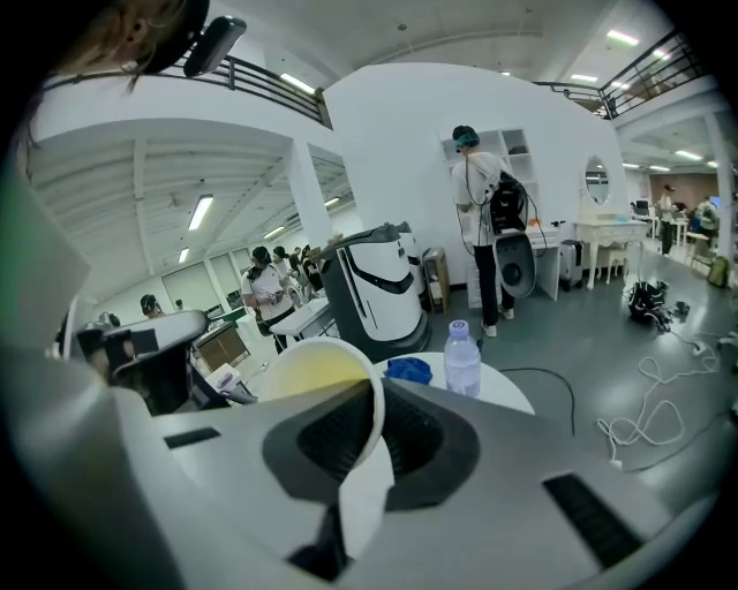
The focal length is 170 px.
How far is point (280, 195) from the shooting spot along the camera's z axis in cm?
318.4

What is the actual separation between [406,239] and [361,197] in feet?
3.57

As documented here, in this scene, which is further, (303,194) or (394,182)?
(394,182)

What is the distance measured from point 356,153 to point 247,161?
151.7 cm

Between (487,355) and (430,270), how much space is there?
92.8 centimetres

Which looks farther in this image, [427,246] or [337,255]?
[427,246]

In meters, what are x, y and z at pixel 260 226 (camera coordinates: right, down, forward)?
(-3.500, -2.011, 4.466)

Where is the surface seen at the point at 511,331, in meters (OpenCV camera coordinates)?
(1.148, 0.325, 1.248)

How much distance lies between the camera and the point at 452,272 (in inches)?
86.96

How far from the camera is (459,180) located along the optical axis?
994mm

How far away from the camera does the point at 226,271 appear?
4.41 meters

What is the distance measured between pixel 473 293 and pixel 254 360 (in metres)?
3.41

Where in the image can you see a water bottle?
(462, 356)

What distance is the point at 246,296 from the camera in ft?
5.17

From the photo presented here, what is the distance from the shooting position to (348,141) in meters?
2.00

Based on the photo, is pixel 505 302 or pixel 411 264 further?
pixel 411 264

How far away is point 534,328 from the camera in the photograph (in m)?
1.16

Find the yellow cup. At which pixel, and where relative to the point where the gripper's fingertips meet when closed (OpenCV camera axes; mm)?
[311, 373], offset (-40, 5, 8)

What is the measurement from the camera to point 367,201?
7.476ft
